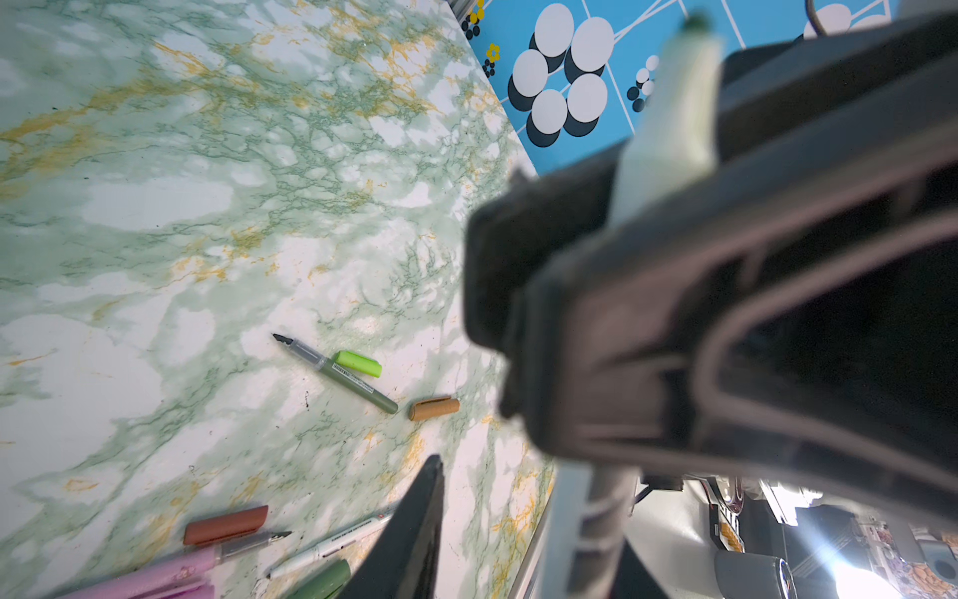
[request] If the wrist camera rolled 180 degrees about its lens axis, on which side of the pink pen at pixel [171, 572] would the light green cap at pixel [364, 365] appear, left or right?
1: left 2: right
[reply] 1
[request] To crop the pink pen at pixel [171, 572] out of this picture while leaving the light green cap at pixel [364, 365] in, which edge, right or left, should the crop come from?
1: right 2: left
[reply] 2
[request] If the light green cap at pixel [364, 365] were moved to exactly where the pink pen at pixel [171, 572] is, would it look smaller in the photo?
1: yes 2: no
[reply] 2
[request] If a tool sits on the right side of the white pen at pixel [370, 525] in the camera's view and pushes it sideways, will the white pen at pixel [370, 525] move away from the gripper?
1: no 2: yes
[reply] 2
